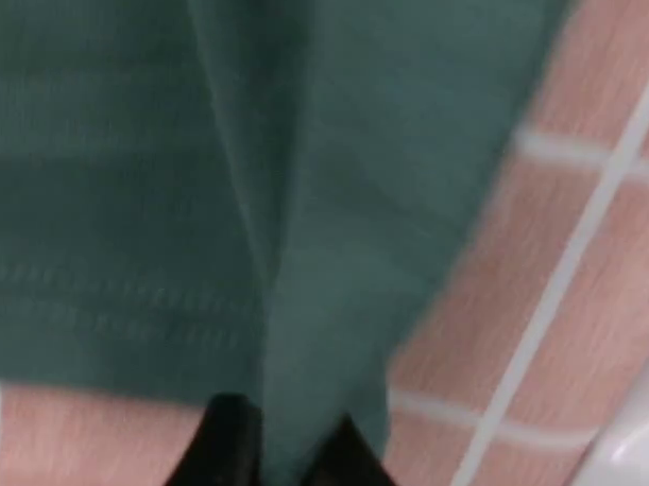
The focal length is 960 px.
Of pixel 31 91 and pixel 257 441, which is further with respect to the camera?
pixel 31 91

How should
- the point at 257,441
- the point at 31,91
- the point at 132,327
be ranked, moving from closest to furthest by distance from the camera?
the point at 257,441 < the point at 31,91 < the point at 132,327

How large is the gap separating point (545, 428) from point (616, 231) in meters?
0.038

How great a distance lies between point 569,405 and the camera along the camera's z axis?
0.151 m

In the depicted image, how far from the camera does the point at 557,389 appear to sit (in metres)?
0.149

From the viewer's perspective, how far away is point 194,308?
0.471 ft

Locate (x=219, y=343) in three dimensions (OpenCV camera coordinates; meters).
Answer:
(-0.016, 0.015, 0.147)

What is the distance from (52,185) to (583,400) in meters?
0.086

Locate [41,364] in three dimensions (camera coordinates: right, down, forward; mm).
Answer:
(-45, 19, 150)

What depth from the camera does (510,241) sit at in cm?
13.2

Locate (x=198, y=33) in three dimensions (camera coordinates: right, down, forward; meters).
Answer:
(-0.015, -0.025, 0.115)

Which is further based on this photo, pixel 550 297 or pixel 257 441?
pixel 550 297

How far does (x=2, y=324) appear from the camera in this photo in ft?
0.478

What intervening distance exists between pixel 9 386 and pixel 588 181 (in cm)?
9.4

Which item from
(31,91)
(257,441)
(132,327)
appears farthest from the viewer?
(132,327)

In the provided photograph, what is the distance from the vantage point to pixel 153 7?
4.59 inches

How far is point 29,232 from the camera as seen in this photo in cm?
13.8

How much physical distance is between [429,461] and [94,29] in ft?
0.289

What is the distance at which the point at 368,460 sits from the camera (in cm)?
9.7

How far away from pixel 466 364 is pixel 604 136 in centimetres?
4.2

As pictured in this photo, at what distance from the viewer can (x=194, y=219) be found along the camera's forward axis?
13.4 centimetres

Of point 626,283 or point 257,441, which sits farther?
point 626,283

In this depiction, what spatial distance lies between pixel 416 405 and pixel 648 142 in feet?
0.178
